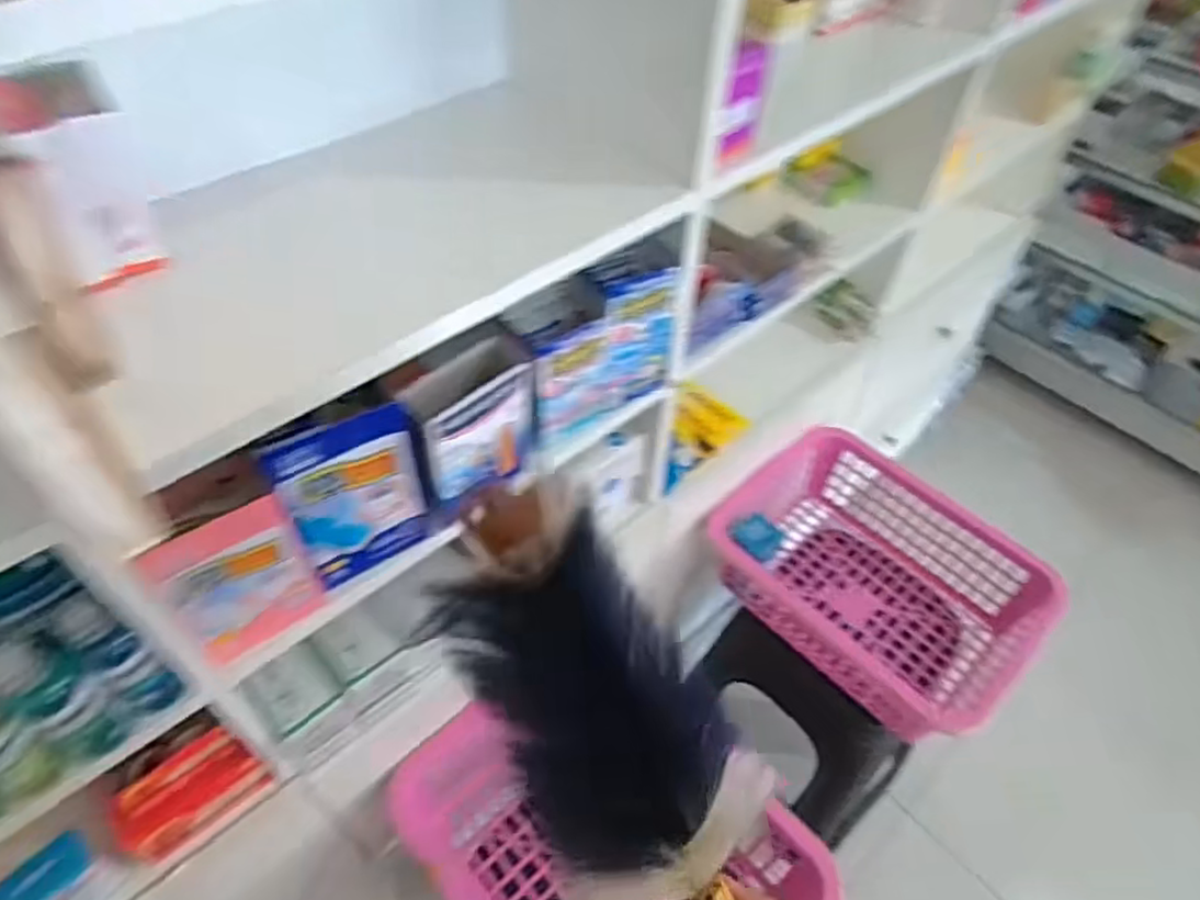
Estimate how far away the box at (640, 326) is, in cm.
69.3
